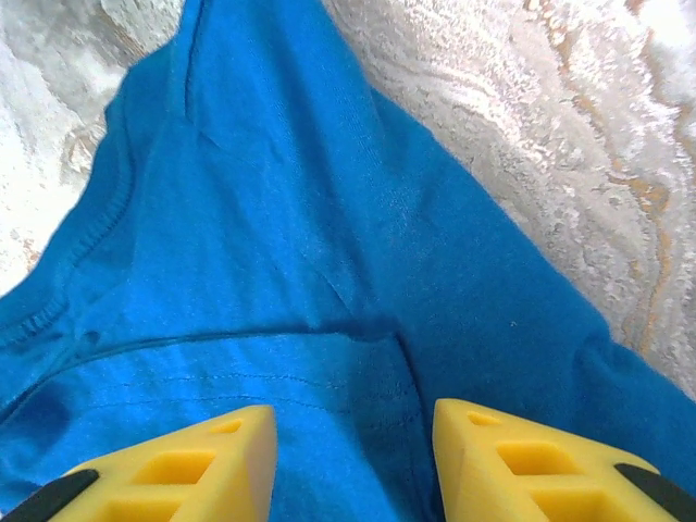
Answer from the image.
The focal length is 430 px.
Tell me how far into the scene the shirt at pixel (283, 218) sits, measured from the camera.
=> 5.1 inches.
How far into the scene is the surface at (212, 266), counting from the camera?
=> 5.7 inches.
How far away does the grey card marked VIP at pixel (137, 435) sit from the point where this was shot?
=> This photo doesn't show any grey card marked VIP.
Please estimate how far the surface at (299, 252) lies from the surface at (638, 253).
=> 3.5 inches.
